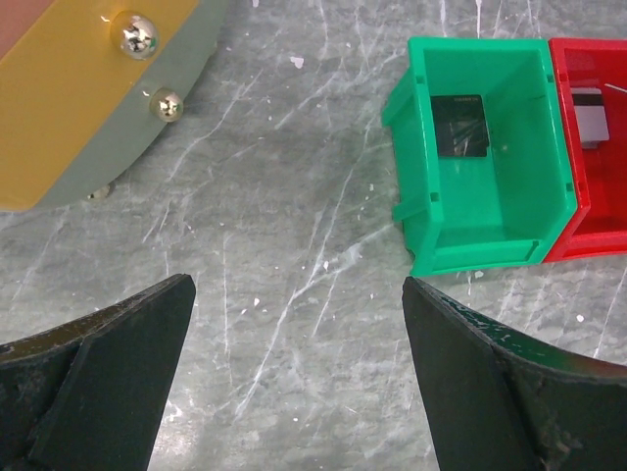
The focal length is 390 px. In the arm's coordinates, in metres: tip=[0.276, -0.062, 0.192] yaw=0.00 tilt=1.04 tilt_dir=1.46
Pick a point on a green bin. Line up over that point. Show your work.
Green bin: pixel (495, 208)
Going straight down, the gripper lands at: (280, 293)
Gap right in the picture ≈ 0.203 m
Gap up in the picture ≈ 0.080 m
Picture right, in the arm's axes = (cos(yaw), sin(yaw)) = (cos(0.00), sin(0.00)) = (1.000, 0.000)
Picture up, in the arm's axes = (-sin(yaw), cos(yaw)) = (0.000, 1.000)
Move = gap right × picture right + gap up × picture up = 0.203 × (1.000, 0.000) + 0.080 × (0.000, 1.000) = (0.203, 0.080) m
Goal = tip + move = (0.276, -0.062) + (0.203, 0.080) = (0.479, 0.018) m
Distance to move = √(0.203² + 0.080²) = 0.218 m
Lined up to begin with (within 0.02 m)? 0.218 ≥ 0.02, so no
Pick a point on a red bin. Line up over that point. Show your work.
Red bin: pixel (591, 68)
Going straight down, the gripper lands at: (280, 293)
Gap right in the picture ≈ 0.273 m
Gap up in the picture ≈ 0.200 m
Picture right, in the arm's axes = (cos(yaw), sin(yaw)) = (cos(0.00), sin(0.00)) = (1.000, 0.000)
Picture up, in the arm's axes = (-sin(yaw), cos(yaw)) = (0.000, 1.000)
Move = gap right × picture right + gap up × picture up = 0.273 × (1.000, 0.000) + 0.200 × (0.000, 1.000) = (0.273, 0.200) m
Goal = tip + move = (0.276, -0.062) + (0.273, 0.200) = (0.549, 0.138) m
Distance to move = √(0.273² + 0.200²) = 0.338 m
Lined up to begin with (within 0.02 m)? 0.338 ≥ 0.02, so no
